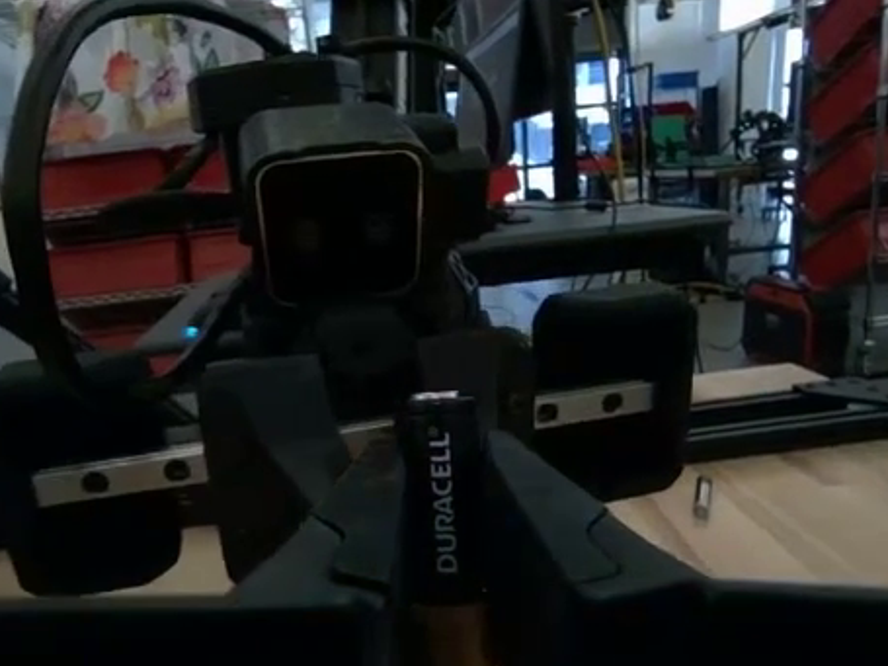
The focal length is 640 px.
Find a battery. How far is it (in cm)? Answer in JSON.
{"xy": [440, 438], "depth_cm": 9.4}
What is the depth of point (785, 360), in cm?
280.7
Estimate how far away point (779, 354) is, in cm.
284.5
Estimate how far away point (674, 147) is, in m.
4.313
